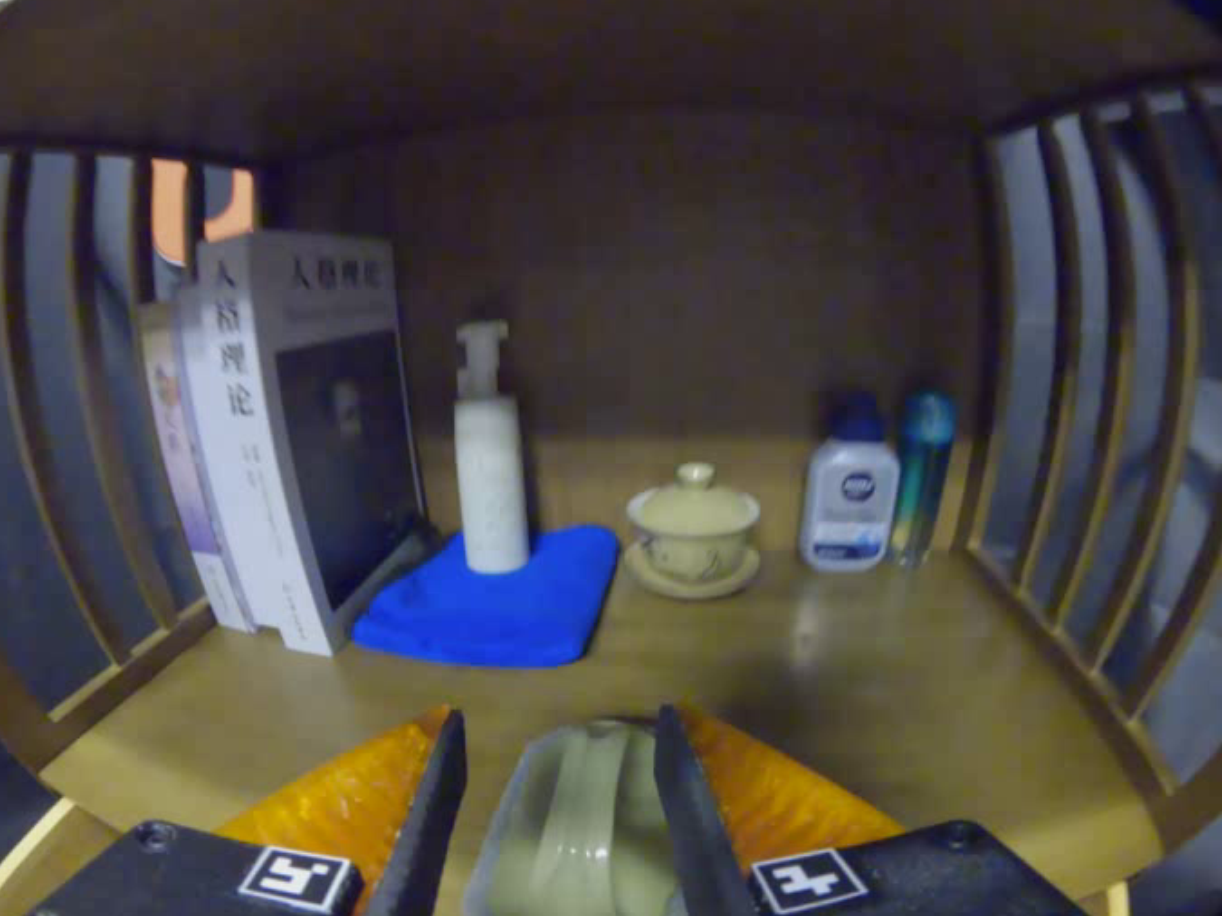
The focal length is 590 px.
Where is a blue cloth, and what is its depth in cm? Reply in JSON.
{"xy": [449, 616], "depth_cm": 32.4}
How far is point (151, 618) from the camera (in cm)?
29.0
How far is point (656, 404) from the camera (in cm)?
40.2
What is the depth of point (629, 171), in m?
0.344
